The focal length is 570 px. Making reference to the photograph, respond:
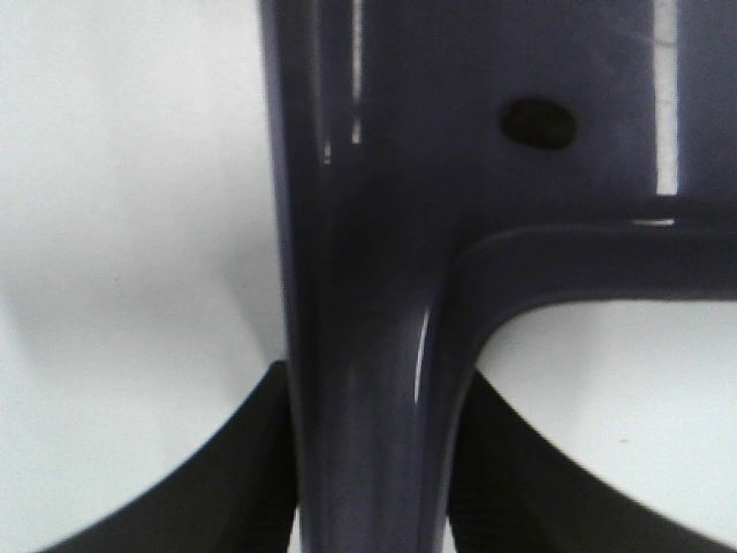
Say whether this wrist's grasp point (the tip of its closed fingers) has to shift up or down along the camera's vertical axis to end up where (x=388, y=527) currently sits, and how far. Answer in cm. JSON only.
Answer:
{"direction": "down", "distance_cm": 2.9}

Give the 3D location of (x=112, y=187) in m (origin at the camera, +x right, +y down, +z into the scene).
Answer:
(-0.047, -0.012, 0.106)

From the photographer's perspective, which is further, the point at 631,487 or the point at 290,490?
the point at 631,487

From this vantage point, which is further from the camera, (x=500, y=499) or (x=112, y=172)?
(x=112, y=172)

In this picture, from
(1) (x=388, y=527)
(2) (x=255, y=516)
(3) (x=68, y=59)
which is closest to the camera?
(2) (x=255, y=516)

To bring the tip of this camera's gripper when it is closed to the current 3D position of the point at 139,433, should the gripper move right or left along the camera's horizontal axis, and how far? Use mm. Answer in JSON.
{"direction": "left", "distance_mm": 50}

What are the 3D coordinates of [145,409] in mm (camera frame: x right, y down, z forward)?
(-48, 34, 125)

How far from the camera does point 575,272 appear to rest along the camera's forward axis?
10.3 centimetres

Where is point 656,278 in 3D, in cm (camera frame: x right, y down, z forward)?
(5.2, 0.5, 10.3)

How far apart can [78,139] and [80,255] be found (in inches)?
0.91

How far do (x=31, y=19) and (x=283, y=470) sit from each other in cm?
8.4

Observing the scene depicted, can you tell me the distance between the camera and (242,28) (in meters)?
0.094

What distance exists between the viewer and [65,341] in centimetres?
11.8

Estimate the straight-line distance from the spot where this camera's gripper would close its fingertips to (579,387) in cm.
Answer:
4.6

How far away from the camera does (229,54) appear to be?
95 millimetres

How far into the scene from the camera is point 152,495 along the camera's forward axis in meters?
0.071

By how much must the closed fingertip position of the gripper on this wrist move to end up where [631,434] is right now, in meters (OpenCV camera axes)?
(0.059, 0.009, 0.007)

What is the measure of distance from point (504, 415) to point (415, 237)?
3.4cm

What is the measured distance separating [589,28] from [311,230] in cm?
5.6

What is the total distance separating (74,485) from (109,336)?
1.72 inches

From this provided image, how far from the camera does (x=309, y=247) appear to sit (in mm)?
104

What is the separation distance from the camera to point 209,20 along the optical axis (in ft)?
0.307

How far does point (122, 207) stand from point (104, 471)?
0.066m

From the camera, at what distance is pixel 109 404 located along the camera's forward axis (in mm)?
124

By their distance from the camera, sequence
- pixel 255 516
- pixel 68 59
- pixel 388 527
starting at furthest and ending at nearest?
pixel 388 527 > pixel 68 59 > pixel 255 516

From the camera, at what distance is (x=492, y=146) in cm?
9.6

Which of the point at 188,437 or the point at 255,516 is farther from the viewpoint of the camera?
the point at 188,437
